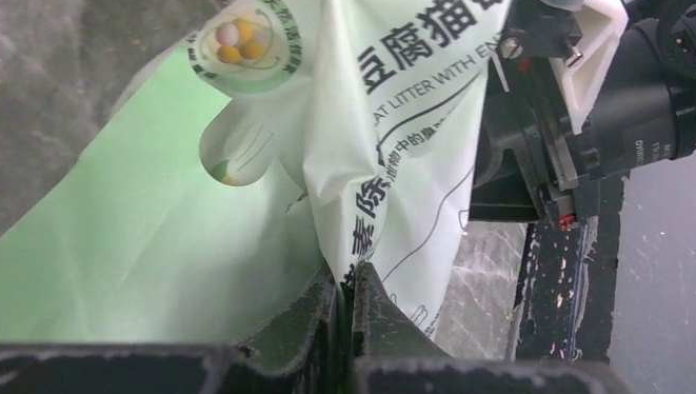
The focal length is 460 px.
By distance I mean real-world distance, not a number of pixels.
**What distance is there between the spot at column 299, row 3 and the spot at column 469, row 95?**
5.3 cm

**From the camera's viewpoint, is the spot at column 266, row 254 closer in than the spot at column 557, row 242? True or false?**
True

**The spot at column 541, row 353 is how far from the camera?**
35.9 cm

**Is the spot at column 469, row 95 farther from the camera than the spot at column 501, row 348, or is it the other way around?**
The spot at column 501, row 348

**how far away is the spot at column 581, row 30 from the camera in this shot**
13.0 cm

